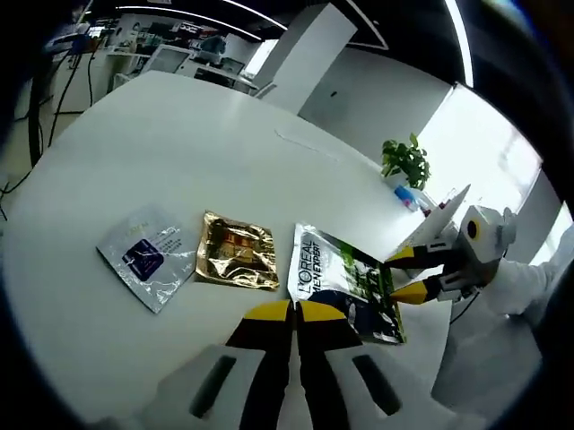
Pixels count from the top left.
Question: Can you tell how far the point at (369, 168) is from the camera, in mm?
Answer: 1008 millimetres.

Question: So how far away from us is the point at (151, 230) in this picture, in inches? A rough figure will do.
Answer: 4 inches.

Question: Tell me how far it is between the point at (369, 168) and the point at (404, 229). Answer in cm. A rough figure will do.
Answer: 63 centimetres.

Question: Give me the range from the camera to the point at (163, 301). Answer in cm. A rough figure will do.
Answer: 8 centimetres.

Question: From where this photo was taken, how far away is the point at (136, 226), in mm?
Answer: 104 millimetres.

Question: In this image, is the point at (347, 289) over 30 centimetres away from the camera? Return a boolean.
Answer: False

